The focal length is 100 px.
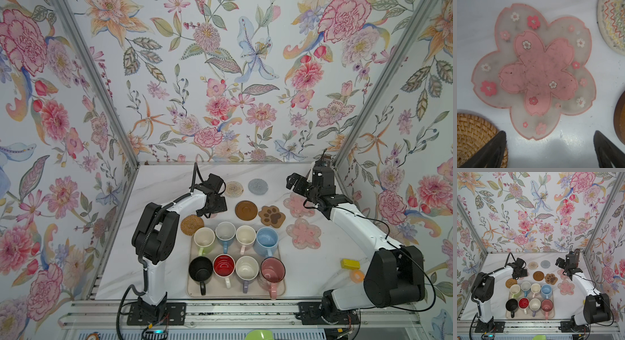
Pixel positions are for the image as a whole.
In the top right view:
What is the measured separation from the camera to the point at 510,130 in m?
0.14

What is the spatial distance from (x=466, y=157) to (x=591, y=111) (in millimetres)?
178

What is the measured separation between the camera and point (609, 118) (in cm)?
14.5

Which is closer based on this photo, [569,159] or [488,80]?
[488,80]

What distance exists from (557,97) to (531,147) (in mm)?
76

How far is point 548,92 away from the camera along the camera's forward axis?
0.13 meters

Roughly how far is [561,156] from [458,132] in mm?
142

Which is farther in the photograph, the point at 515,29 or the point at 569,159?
the point at 569,159

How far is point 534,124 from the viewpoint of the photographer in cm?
13.9

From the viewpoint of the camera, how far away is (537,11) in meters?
0.12

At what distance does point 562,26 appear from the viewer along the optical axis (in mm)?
123

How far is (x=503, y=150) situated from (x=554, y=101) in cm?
7.6

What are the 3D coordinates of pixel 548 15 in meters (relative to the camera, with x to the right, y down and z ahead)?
(0.010, -0.082, 0.121)

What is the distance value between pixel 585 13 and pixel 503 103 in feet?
0.51

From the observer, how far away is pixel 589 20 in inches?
4.91

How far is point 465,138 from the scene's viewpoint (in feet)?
0.43

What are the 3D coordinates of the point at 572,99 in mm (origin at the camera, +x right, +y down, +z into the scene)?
(46, 21, 138)

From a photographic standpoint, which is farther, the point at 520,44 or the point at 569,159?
the point at 569,159

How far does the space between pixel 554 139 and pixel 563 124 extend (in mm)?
25

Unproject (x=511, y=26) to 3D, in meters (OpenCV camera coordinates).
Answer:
(-0.035, -0.066, 0.120)

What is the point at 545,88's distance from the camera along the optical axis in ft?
0.44
